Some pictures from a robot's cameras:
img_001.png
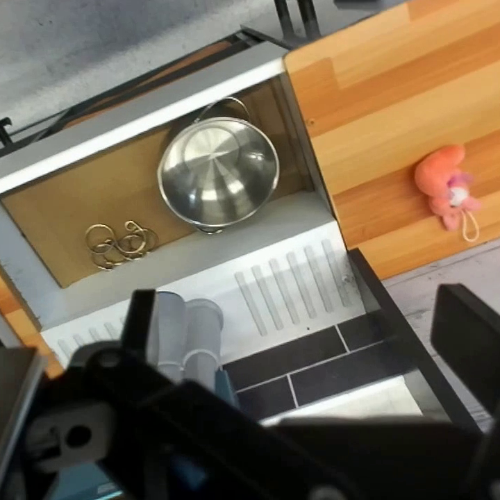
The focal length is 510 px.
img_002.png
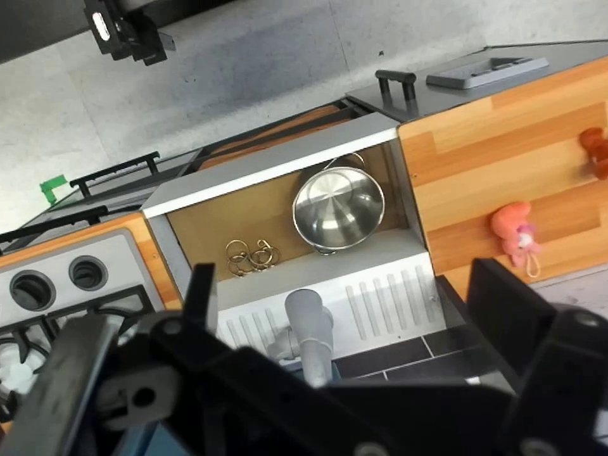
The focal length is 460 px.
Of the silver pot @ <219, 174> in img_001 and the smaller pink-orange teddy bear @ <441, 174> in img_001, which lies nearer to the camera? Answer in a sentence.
Pretty sure it's the smaller pink-orange teddy bear.
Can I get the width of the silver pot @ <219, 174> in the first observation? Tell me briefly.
Approximately 118mm.
